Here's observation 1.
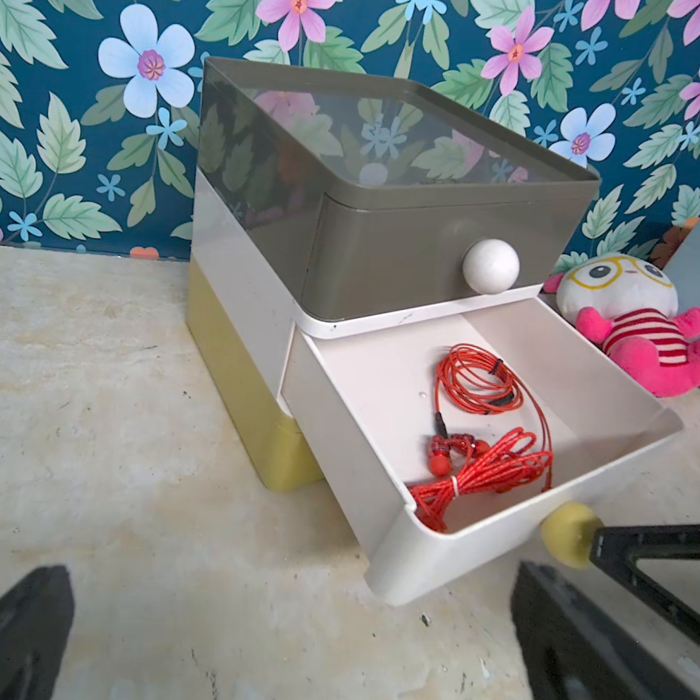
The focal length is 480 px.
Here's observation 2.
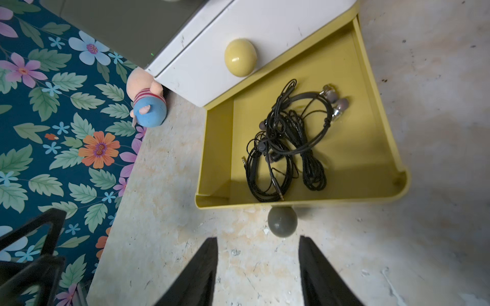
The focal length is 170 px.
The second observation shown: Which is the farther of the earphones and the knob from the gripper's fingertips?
earphones

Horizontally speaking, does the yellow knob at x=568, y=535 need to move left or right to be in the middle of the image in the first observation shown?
left

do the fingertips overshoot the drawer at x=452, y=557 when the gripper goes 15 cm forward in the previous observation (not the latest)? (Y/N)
Y

